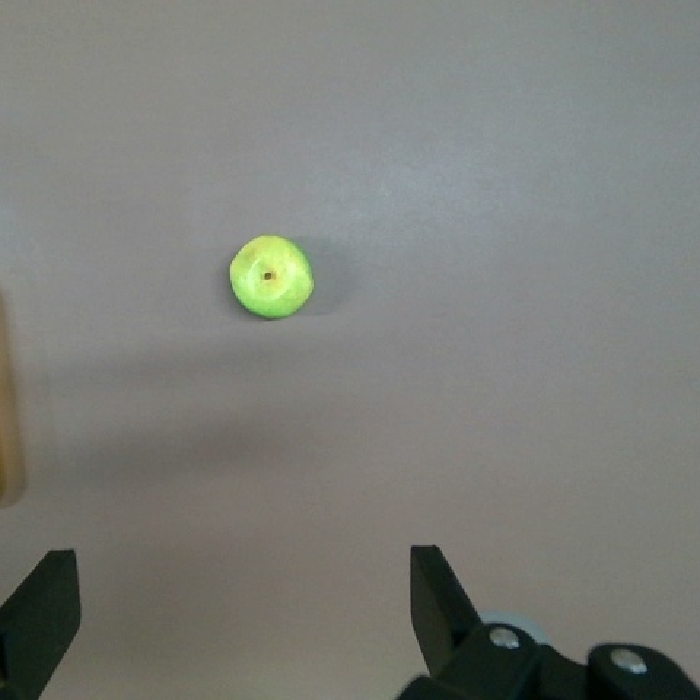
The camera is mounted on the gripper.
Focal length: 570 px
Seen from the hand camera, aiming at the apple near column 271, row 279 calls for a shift up.
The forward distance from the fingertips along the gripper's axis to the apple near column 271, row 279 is 36 centimeters.
